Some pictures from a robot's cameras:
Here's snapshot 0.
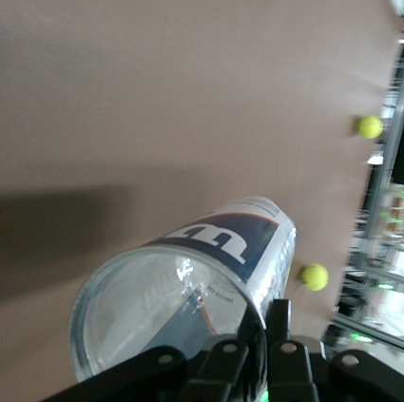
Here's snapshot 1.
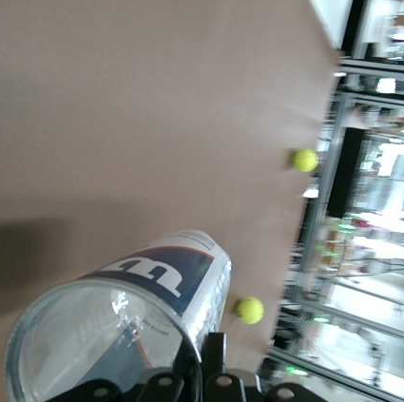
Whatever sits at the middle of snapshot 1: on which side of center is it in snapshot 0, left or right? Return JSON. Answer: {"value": "right"}
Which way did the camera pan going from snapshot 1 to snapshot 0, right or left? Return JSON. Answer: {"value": "left"}
